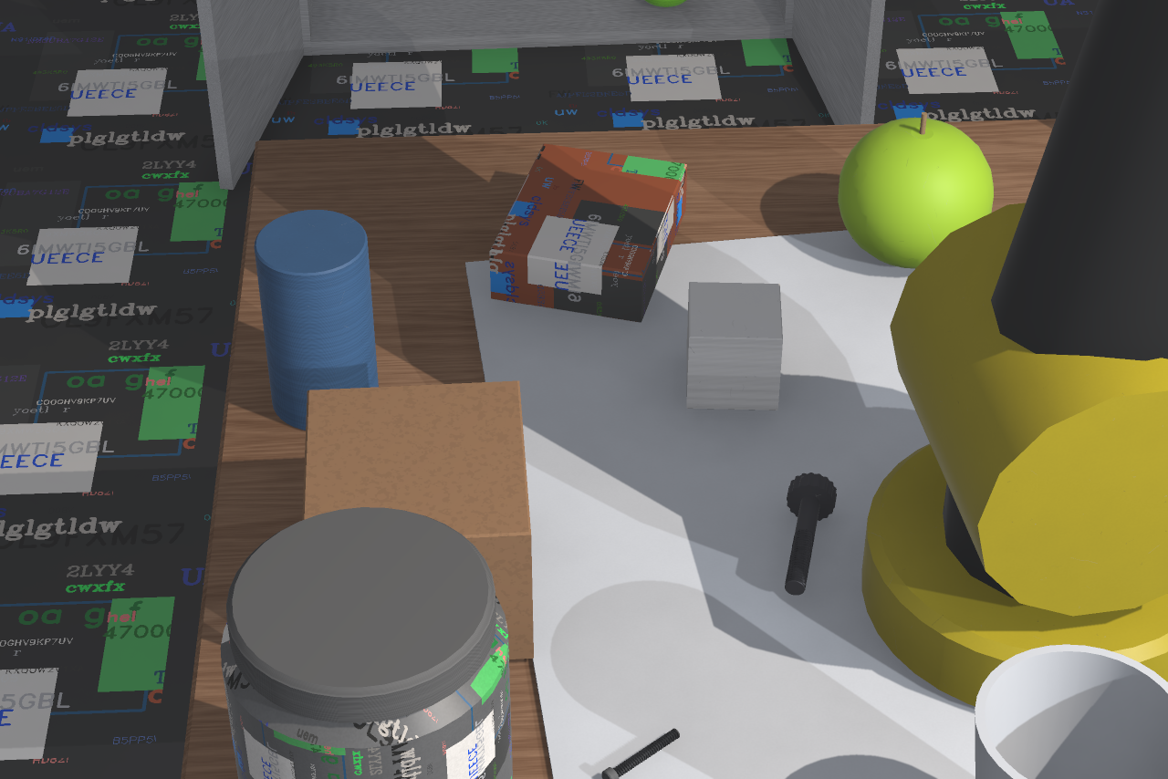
Is the camera more than 30 centimeters away from the jar located at [367, 653]?
yep
Is the camera more than 70 centimeters away from the cylinder located at [315, 307]?
yep
Is the camera more than 200 centimeters away from the box located at [589, 233]?
nope
Is the camera more than 100 centimeters away from pixel [1051, 110]?
yep
Is the camera more than 40 centimeters away from the bolt located at [641, 755]?
yep
